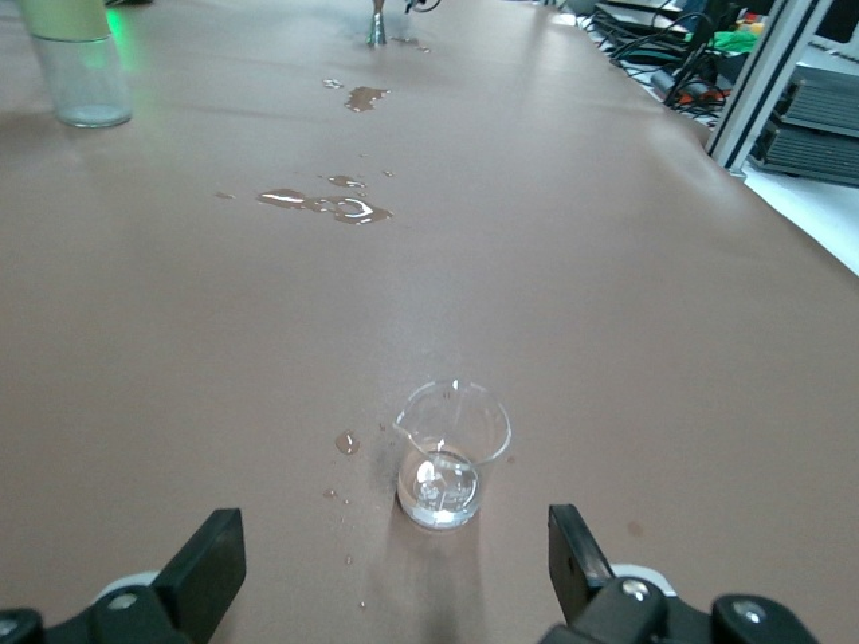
- If you moved straight from the lens to each object at the same pace, which trip, to the metal jigger or the cup, would be slower?
A: the metal jigger
B: the cup
- A
- If a grayscale depth render shows close things white and distant things black, which would be blacker, the metal jigger or the cup?
A: the cup
B: the metal jigger
- B
